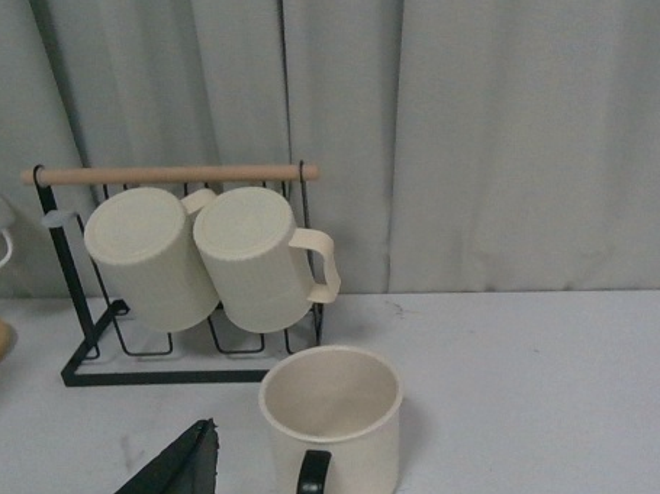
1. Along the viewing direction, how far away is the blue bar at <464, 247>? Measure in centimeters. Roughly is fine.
No blue bar visible.
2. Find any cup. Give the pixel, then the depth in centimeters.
<330, 423>, 45 cm
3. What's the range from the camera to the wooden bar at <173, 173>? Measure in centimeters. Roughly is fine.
50 cm.
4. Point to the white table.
<572, 361>
